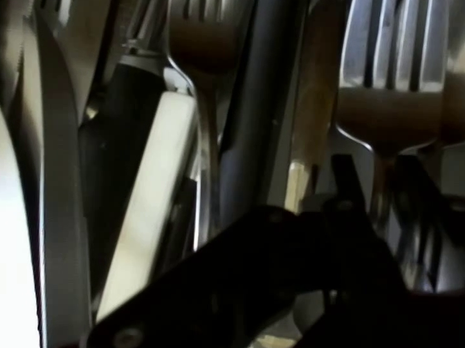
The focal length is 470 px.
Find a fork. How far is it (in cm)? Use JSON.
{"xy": [388, 104], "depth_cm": 17.5}
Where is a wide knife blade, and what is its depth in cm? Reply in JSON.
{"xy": [82, 37], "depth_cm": 18.5}
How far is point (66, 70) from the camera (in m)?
0.168
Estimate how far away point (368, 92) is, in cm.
17.5
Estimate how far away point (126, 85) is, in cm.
17.7
